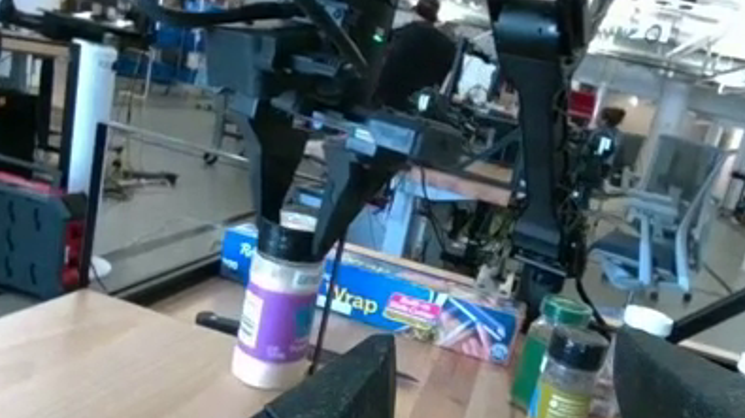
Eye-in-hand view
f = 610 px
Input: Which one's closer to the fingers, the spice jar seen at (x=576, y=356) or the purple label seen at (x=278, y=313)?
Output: The nearer one: the purple label.
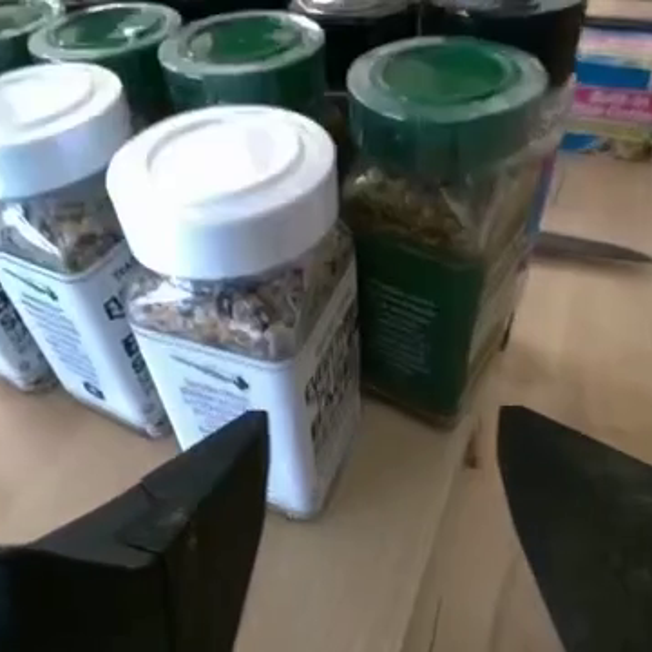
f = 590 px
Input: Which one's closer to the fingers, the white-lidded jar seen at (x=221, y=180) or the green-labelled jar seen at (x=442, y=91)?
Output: The nearer one: the white-lidded jar.
